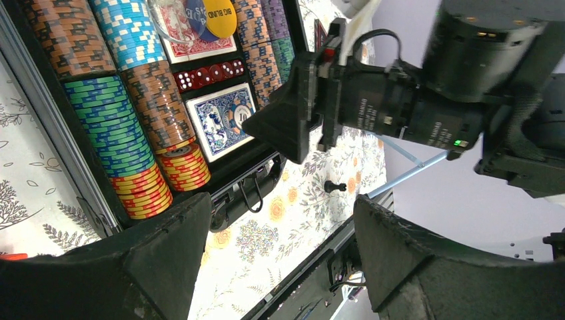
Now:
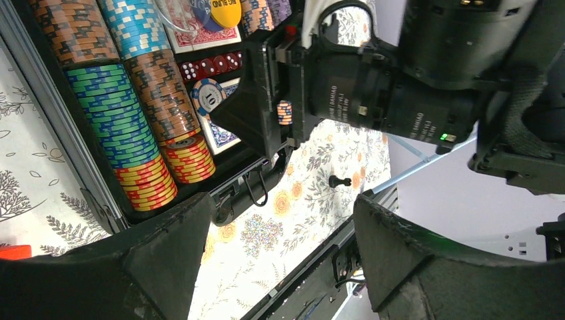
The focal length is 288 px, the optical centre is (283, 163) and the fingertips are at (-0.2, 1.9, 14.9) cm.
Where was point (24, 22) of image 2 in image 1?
[24, 38]
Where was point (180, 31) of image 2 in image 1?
[176, 41]
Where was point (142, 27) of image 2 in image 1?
[139, 39]
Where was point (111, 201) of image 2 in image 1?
[107, 210]
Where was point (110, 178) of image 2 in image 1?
[106, 187]
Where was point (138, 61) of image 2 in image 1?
[135, 72]
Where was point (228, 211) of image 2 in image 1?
[224, 217]
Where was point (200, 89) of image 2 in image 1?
[195, 98]
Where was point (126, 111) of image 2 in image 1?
[122, 121]
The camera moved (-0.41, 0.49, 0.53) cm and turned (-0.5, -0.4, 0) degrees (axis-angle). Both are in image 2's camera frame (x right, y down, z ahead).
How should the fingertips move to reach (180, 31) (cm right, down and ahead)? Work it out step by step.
Match in image 1: (176, 41)
Lens distortion: small
With the camera's turn undone = (176, 41) rotated by (0.5, 0.4, 0) degrees = (178, 38)
Parallax in y = 38 − 31 = 7 px, too small to triangulate
Depth by eye ≈ 25.9 cm
Right of the camera ≈ -9.4 cm
Down from the camera ≈ -12.0 cm
Offset = (right, down, depth) − fingertips = (-9.4, -12.0, 25.9) − (-0.2, 1.9, 14.9) = (-9.2, -13.9, 11.0) cm
Between the fingers? no
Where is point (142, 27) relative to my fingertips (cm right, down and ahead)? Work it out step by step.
Match in image 1: (139, 39)
Lens distortion: small
With the camera's turn undone = (139, 39) rotated by (0.5, 0.4, 0) degrees = (141, 36)
Parallax in y = 36 − 27 = 9 px, too small to triangulate
Depth by eye ≈ 21.3 cm
Right of the camera ≈ -10.6 cm
Down from the camera ≈ -10.2 cm
Offset = (right, down, depth) − fingertips = (-10.6, -10.2, 21.3) − (-0.2, 1.9, 14.9) = (-10.4, -12.1, 6.4) cm
Between the fingers? no
